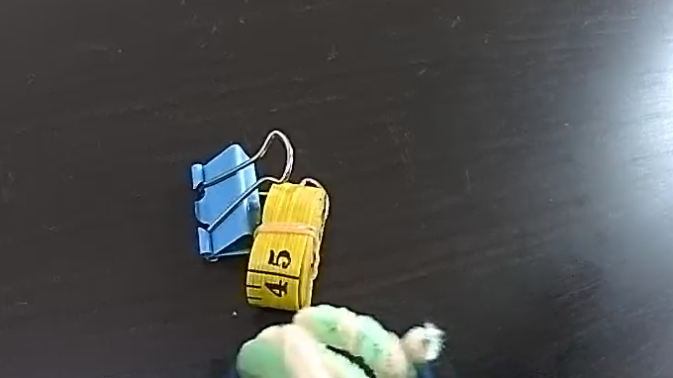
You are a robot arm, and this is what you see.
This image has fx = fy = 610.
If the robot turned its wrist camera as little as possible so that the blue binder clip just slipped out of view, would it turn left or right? right
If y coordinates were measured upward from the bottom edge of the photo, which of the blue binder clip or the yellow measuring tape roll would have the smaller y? the yellow measuring tape roll
